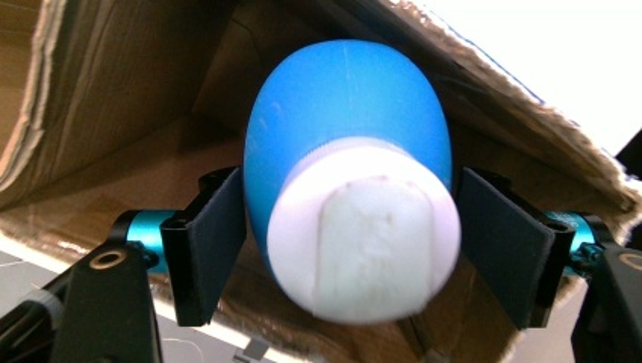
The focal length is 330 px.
Query: At what distance from the camera does the spot at pixel 176,147 appear?
Result: approx. 17.4 cm
Query: In this image, is the spot at pixel 65,49 over 3.5 cm away from the camera?
Result: yes
Query: depth of the spot at pixel 286,29
Result: approx. 22.8 cm
Query: Please tell me whether the spot at pixel 482,80 or the spot at pixel 194,94 is farther from the camera.
Result: the spot at pixel 194,94
Query: Pick the farther one: the spot at pixel 135,91 or the spot at pixel 520,23.
Result: the spot at pixel 520,23
